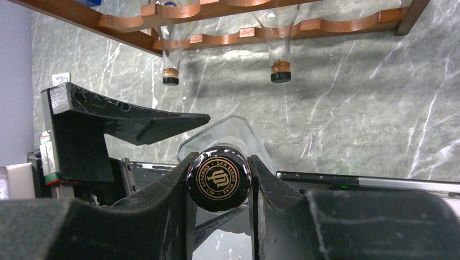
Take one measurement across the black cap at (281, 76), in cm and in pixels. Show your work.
Physical size ~ 2.7 cm
Opposite edges: (270, 78), (290, 76)
Apparent size = sqrt((290 - 270)**2 + (78 - 76)**2) = 20 px
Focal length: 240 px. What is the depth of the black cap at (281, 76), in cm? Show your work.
Depth = focal length * physical size / apparent size = 240 * 2.7 / 20 = 32.4 cm
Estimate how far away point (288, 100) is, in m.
0.379
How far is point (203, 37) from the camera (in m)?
0.401
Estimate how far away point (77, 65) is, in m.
0.624
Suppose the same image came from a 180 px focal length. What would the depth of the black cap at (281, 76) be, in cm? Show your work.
Depth = focal length * physical size / apparent size = 180 * 2.7 / 20 = 24.3 cm
